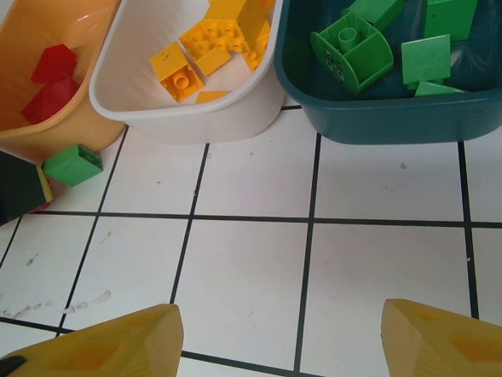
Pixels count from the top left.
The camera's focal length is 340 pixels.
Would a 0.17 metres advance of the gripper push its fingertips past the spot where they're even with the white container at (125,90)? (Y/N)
N
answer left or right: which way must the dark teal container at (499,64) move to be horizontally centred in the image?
Left
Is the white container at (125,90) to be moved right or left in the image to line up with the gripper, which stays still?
Right
